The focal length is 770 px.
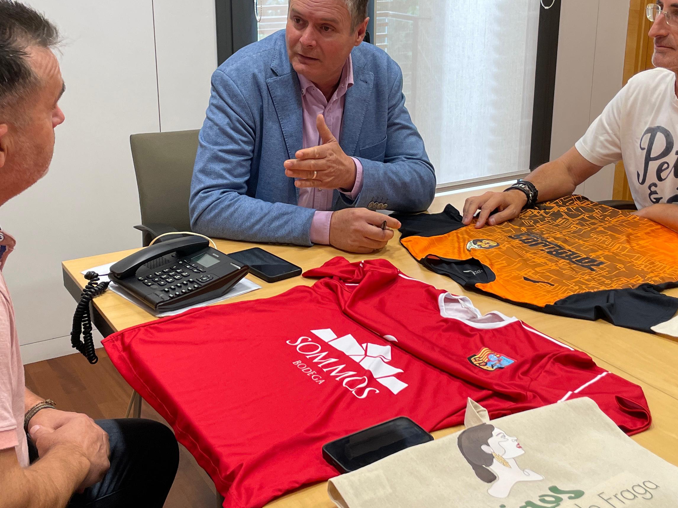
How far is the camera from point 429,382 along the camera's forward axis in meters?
1.27

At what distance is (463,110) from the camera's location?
397 centimetres

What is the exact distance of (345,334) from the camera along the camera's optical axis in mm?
1424

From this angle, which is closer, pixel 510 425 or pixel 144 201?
pixel 510 425

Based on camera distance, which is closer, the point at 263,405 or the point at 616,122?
the point at 263,405

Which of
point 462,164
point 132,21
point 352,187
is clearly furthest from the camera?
point 462,164

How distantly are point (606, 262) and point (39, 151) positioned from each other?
1.27 meters

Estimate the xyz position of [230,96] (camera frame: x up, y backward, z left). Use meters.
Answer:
(0.43, -2.08, 0.30)

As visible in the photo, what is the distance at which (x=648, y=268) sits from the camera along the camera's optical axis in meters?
1.76

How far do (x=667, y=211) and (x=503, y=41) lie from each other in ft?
7.25

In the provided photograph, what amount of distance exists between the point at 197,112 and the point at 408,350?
2104mm

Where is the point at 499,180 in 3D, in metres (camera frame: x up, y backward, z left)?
(0.41, -4.25, -0.89)

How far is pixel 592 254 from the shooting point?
184cm

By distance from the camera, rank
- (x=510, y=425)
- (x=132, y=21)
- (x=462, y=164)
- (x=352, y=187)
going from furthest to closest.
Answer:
(x=462, y=164) → (x=132, y=21) → (x=352, y=187) → (x=510, y=425)

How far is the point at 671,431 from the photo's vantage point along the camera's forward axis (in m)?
1.17

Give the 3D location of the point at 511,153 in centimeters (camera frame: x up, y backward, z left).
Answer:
(56, -423, -95)

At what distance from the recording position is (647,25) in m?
4.13

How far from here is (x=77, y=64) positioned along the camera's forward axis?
2.88 metres

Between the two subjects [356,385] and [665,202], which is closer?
[356,385]

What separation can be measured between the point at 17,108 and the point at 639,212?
1670 millimetres

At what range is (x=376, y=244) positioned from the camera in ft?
6.12

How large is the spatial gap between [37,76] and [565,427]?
888 mm

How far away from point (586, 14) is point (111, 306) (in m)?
3.43
